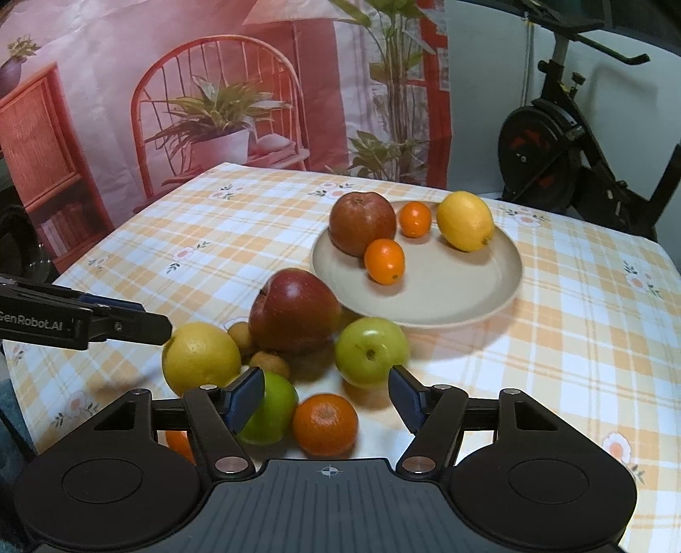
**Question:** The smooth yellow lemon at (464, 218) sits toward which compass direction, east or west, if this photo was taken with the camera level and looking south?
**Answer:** West.

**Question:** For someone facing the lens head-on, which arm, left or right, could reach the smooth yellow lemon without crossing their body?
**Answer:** Left.

